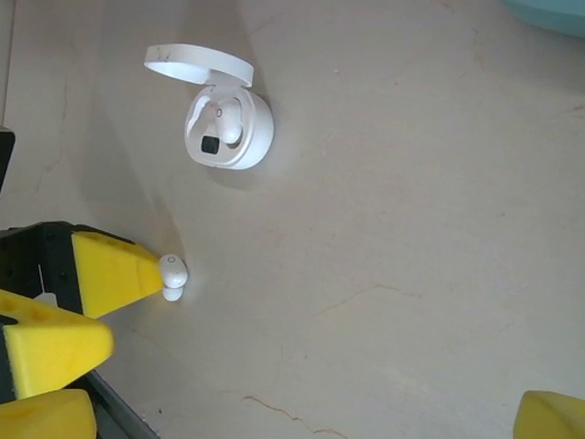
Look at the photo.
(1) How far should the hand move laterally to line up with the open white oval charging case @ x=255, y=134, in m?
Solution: 0.023m to the left
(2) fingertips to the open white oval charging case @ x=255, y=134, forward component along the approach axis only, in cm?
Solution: 14.8cm
